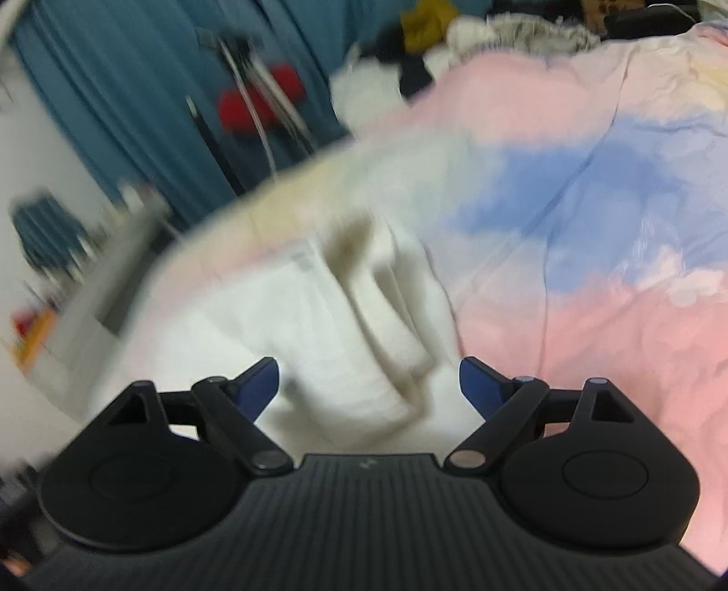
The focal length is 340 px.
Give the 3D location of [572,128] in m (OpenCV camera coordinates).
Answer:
(0.214, -0.171, 0.288)

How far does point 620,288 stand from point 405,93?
0.916 m

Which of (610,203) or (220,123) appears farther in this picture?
(220,123)

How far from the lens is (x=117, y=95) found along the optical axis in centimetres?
120.0

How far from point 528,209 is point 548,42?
972 millimetres

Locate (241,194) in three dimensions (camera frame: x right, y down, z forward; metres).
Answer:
(-0.505, -0.370, 1.225)

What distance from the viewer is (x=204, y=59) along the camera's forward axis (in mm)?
1171

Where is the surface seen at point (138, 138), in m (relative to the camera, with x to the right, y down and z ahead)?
(-1.276, -0.825, 1.410)

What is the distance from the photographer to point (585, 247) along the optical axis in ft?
0.684

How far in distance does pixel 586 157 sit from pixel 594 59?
257mm

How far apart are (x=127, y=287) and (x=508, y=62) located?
2.108 m

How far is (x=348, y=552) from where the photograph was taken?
0.126 ft

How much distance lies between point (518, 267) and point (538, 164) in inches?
5.20

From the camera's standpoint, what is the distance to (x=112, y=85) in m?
1.149

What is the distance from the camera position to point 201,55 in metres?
1.155

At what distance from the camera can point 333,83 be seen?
1120 mm

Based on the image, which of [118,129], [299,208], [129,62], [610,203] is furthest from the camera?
[118,129]

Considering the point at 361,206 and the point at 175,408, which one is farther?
the point at 361,206

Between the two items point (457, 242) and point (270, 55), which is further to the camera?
point (270, 55)

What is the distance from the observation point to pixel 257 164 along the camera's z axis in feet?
5.087

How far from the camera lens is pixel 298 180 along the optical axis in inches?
21.19

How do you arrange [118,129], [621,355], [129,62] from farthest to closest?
[118,129] → [129,62] → [621,355]

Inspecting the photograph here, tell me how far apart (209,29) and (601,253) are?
66.60 inches
